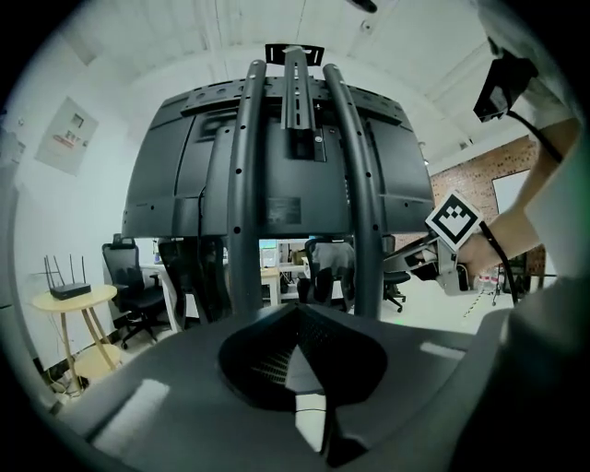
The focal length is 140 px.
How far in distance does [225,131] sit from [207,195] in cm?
19.0

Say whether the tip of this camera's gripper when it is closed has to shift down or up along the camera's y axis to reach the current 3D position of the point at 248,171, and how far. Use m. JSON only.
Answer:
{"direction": "up", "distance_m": 0.154}

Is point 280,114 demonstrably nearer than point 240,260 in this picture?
No

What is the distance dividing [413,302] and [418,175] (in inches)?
89.57

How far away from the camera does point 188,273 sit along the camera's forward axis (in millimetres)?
767

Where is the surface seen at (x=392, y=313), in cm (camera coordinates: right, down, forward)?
(133.2, 104.9, 150.9)

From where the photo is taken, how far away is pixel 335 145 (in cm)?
31.9

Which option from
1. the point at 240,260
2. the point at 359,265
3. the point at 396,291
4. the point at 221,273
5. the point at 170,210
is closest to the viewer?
the point at 240,260

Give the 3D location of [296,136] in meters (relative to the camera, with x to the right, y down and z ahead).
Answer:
(0.007, -0.253, 0.311)

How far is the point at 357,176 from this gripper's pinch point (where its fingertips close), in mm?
211

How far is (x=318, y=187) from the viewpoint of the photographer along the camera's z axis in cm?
30.0

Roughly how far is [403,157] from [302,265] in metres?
1.88

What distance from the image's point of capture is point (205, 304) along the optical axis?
2.483 ft

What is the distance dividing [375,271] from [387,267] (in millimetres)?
56

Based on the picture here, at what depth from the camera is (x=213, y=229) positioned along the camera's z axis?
0.28 m

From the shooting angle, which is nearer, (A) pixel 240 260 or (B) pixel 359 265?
(A) pixel 240 260

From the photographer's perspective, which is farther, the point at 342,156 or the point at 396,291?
the point at 396,291

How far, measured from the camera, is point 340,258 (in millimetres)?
1174

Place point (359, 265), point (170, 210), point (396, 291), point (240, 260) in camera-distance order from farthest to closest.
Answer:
1. point (396, 291)
2. point (170, 210)
3. point (359, 265)
4. point (240, 260)

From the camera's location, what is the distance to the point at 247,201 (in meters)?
0.19

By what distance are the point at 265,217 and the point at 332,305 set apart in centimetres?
110.0

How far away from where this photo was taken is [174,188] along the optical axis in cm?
30.2

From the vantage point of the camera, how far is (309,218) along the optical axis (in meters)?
0.29

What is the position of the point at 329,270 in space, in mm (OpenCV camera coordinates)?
(309, 295, 1159)

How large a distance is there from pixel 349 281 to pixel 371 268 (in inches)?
41.86

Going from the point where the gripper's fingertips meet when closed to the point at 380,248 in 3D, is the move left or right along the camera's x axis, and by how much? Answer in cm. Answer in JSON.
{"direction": "right", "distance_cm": 13.0}

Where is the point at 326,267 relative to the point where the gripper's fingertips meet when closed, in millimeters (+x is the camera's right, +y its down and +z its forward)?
(280, 219, 1061)
